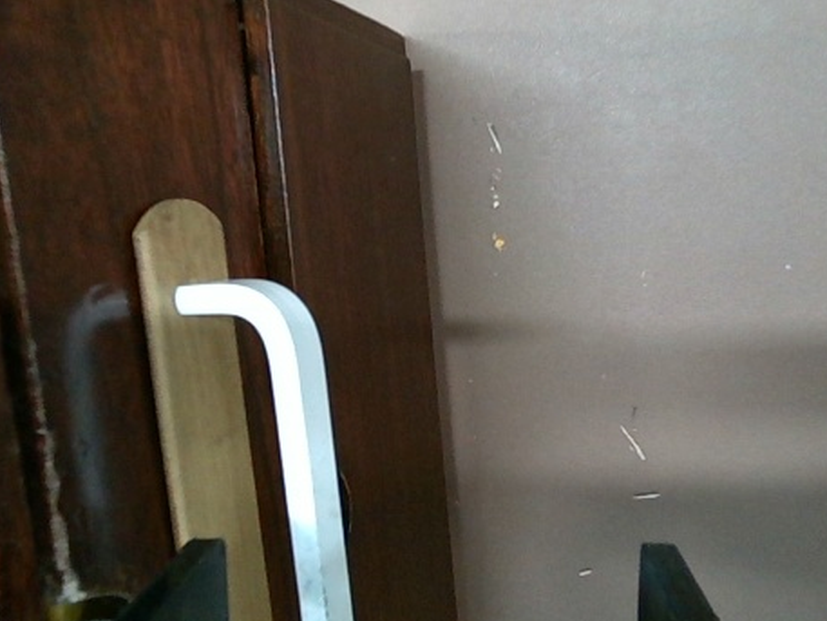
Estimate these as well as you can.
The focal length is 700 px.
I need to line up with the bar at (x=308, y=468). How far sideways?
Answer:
2.9 cm left
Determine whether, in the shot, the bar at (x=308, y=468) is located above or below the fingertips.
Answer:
above
